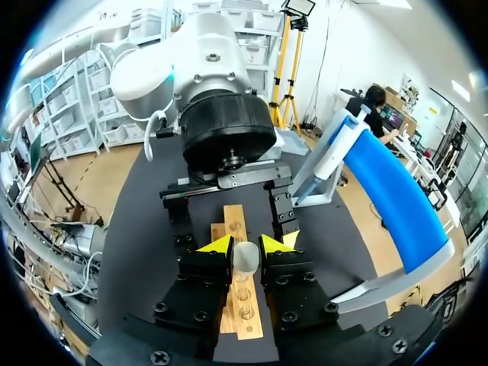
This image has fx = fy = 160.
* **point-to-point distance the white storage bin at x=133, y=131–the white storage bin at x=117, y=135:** 9.6 inches
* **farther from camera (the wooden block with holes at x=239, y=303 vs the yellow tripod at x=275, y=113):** The yellow tripod
